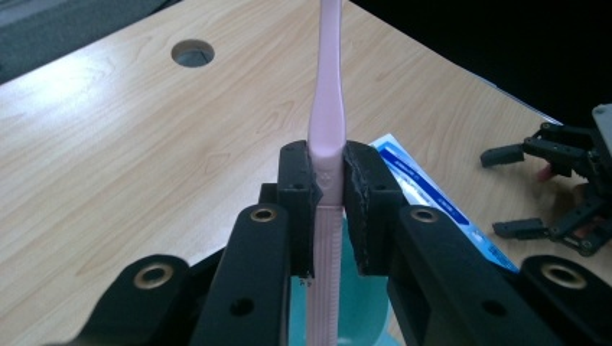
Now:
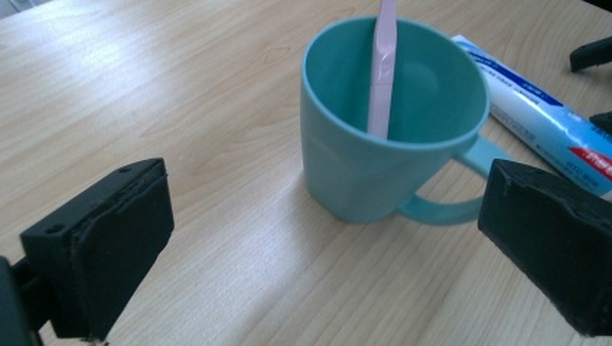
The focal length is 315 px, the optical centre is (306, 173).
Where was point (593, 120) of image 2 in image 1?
[494, 228]
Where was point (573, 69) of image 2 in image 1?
[483, 165]
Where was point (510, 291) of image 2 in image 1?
out of view
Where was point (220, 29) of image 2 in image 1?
[158, 133]
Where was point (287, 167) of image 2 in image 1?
hidden
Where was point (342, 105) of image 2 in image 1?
hidden
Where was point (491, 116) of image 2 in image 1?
hidden
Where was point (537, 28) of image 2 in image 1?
[456, 118]
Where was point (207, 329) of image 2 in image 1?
out of view
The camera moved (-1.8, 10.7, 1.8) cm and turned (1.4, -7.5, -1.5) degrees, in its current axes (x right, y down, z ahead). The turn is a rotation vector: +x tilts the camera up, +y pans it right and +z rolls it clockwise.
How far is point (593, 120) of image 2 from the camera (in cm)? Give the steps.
Match in image 1: (494, 228)
Lens distortion: small
Corrected for the turn = (494, 228) rotated by (-1.4, 7.5, 1.5) degrees = (554, 248)
Shift in y = 248 - 120 = 128 px
Pixels from centre = 248 - 173 = 75 px
Depth = (focal length * move down - pixels from centre * move ahead) / shift = (315 * 10.7 - 75 * 1.8) / 128 = (3370.5 - 135) / 128 = 3235.5 / 128 = 25.3 cm
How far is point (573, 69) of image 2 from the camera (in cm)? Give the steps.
Match in image 1: (483, 165)
Lens distortion: small
Corrected for the turn = (483, 165) rotated by (-1.4, 7.5, 1.5) degrees = (542, 178)
Shift in y = 178 - 69 = 109 px
Pixels from centre = 178 - 173 = 5 px
Depth = (focal length * move down - pixels from centre * move ahead) / shift = (315 * 10.7 - 5 * 1.8) / 109 = (3370.5 - 9) / 109 = 3361.5 / 109 = 30.8 cm
